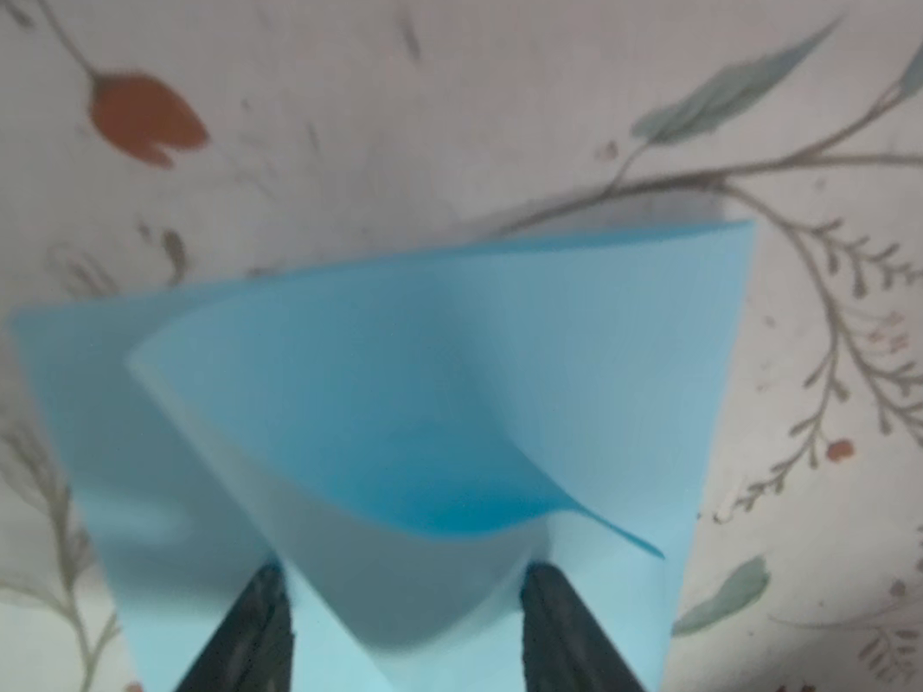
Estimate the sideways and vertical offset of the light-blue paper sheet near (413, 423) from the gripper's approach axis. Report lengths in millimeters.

1 millimeter right; 30 millimeters up

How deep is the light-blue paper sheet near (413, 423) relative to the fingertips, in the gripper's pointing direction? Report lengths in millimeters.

6 millimeters

